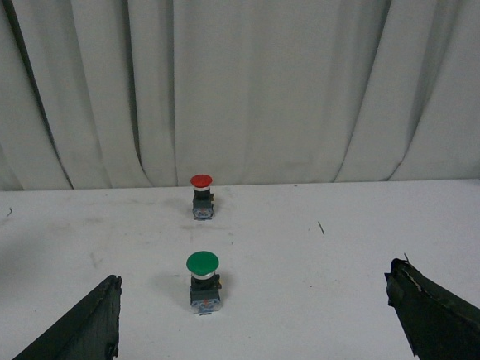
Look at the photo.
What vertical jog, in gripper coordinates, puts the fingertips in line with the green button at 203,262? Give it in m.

You'd move 0.180 metres down.

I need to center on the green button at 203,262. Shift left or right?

The answer is left.

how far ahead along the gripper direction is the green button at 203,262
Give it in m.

Roughly 0.218 metres ahead of the tips.

